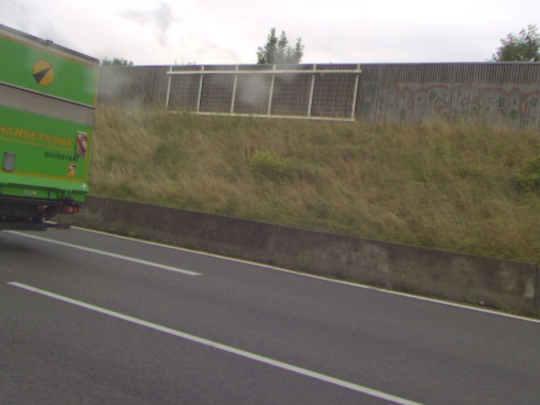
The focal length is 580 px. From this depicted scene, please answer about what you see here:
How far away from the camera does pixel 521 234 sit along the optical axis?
14.9 meters

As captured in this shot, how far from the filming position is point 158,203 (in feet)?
66.5

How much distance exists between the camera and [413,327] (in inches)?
328

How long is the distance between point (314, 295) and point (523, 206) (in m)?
8.25

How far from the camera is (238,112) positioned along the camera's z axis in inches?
1071

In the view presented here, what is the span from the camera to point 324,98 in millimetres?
24917

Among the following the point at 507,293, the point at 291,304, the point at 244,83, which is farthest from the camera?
the point at 244,83

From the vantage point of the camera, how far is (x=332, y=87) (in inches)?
971

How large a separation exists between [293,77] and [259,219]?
9.79 m

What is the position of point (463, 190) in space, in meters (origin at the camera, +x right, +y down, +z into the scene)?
(5.72, -0.36, 17.07)

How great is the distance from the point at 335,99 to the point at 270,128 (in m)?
3.09

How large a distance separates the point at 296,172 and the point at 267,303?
11.1 meters

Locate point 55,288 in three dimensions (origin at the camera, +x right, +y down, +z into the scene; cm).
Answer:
(-284, 111, 780)

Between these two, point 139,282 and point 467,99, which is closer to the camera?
point 139,282

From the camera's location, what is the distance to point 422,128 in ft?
69.1

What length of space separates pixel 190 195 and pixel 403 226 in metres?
7.42

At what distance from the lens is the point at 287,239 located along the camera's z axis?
47.0 feet

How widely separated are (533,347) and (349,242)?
232 inches

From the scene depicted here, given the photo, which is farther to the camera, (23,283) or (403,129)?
(403,129)

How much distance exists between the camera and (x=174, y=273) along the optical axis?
1073 centimetres

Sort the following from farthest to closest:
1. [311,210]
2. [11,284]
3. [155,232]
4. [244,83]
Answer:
[244,83], [311,210], [155,232], [11,284]

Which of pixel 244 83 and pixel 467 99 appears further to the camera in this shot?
pixel 244 83

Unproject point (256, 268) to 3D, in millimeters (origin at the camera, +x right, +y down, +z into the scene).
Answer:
(-297, 1426, 13164)
